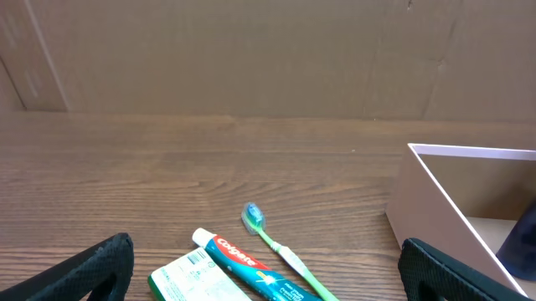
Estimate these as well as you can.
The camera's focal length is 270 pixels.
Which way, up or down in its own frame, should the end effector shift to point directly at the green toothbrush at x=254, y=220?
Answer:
down
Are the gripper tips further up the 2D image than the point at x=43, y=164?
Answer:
no
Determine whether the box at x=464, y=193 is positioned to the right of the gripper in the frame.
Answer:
yes
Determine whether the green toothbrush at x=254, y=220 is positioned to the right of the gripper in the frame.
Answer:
no
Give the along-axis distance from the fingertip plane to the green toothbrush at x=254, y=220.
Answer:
around 180 millimeters
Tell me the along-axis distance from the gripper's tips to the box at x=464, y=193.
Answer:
around 207 millimeters
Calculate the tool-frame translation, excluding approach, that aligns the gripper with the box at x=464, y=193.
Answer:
right by 243 millimeters, down by 121 millimeters
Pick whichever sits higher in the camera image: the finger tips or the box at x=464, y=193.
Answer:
the box at x=464, y=193
